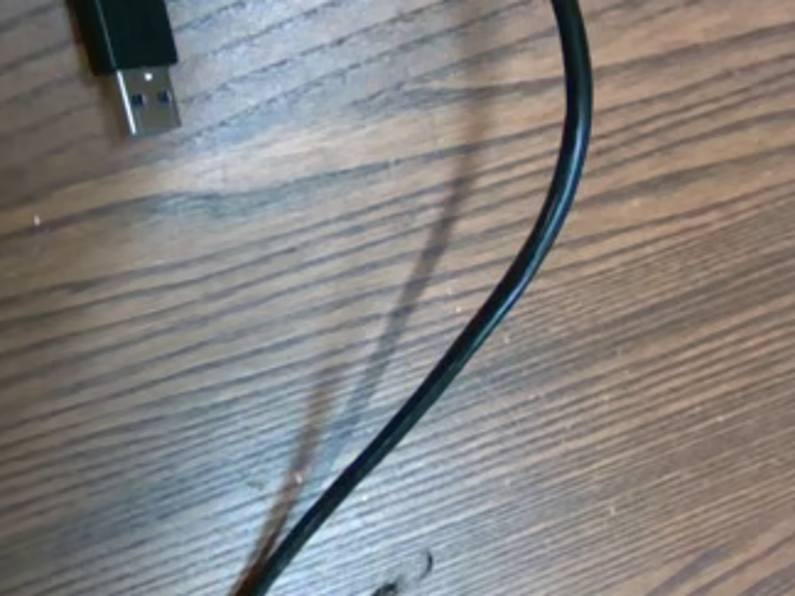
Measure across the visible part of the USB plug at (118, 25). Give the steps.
Real size ≈ 1.7 cm
Edge pixels: (82, 35), (167, 12)
Size in the image = √((167 - 82)² + (35 - 12)²) = 88 px
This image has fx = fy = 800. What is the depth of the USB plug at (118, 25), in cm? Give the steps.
Distance = focal length × real size / size in the image = 800 × 1.7 / 88 = 15.5 cm
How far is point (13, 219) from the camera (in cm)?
16.6
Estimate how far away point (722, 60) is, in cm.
20.0
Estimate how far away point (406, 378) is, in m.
0.205
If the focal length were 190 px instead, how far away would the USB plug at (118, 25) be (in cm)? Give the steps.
Distance = focal length × real size / size in the image = 190 × 1.7 / 88 = 3.7 cm
